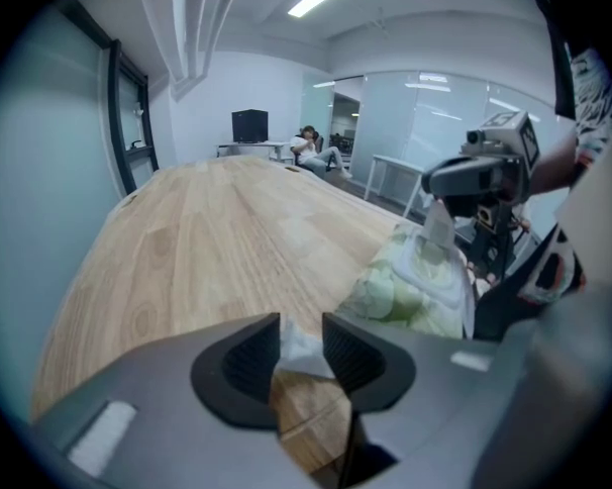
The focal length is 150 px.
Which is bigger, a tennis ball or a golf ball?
A tennis ball is bigger than a golf ball.
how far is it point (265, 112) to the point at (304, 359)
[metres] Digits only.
2.72
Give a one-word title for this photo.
Workspace
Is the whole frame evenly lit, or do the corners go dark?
The corners go dark, while the room in the middle is bright.
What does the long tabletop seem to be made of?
It seems to be made of pale wood.
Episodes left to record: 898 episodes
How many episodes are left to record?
898 episodes
